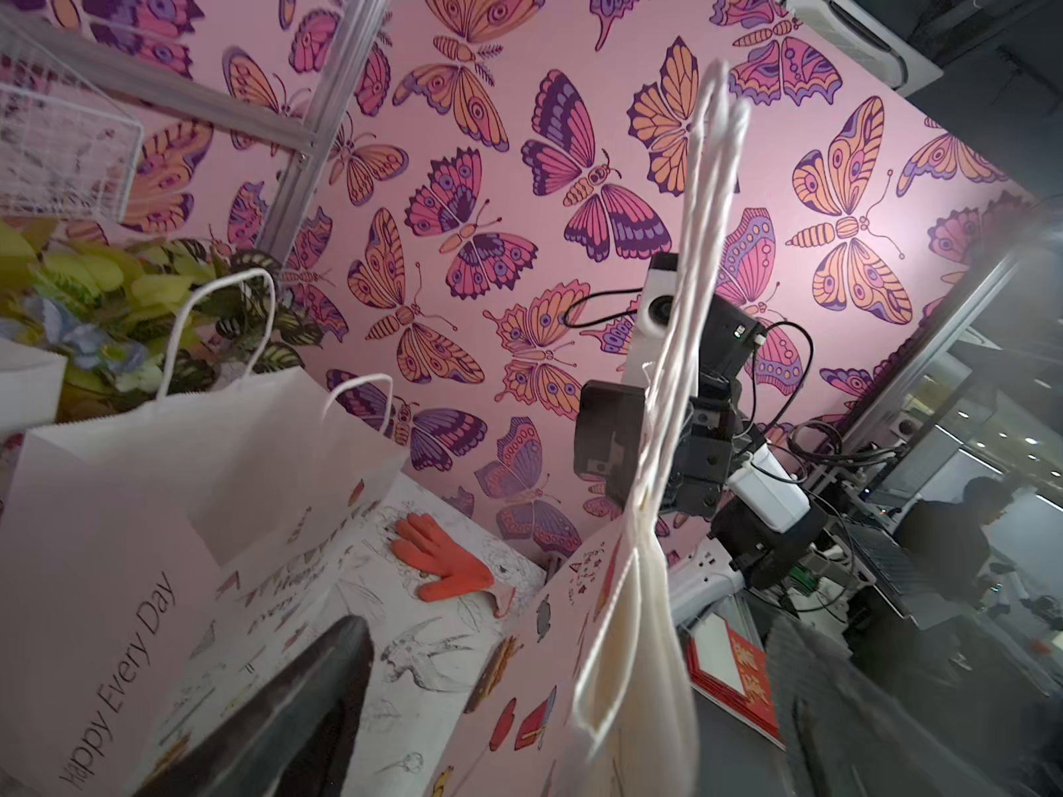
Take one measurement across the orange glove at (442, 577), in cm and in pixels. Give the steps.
Physical size ≈ 9.6 cm
Opposite edges: (424, 600), (466, 551)
Apparent size = √((466 - 424)² + (600 - 551)²) = 65 px
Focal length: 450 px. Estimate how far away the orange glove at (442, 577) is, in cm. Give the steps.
Depth = focal length × physical size / apparent size = 450 × 9.6 / 65 = 66.5 cm
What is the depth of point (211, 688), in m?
0.344
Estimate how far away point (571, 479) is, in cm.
83.5
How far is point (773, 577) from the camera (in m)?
0.553
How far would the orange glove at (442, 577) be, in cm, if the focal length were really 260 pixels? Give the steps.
Depth = focal length × physical size / apparent size = 260 × 9.6 / 65 = 38.4 cm
